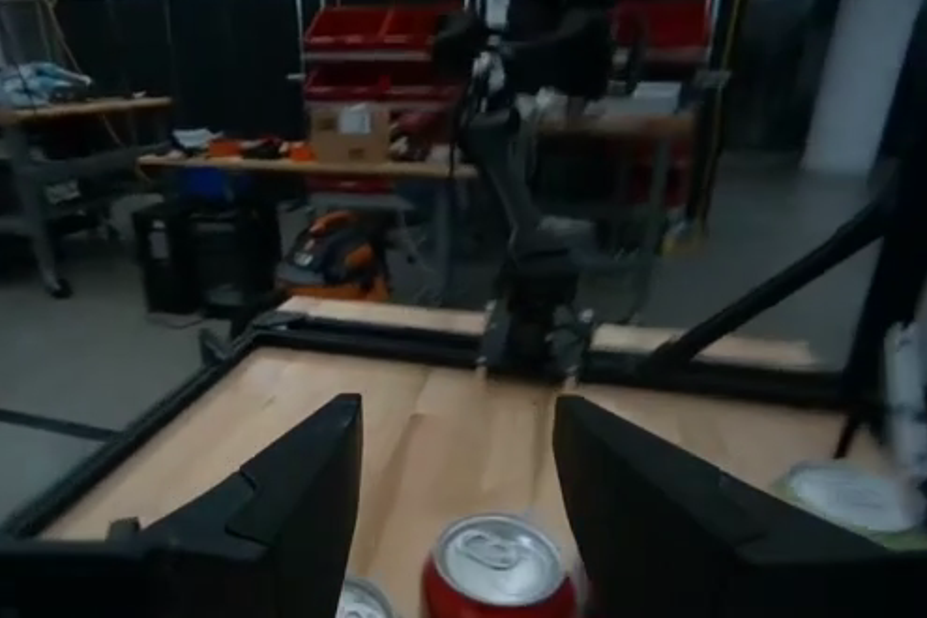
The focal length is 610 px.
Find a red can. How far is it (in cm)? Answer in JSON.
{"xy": [499, 592], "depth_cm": 23.9}
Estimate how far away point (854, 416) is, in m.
0.652
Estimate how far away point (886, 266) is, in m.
0.599
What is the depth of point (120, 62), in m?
4.188
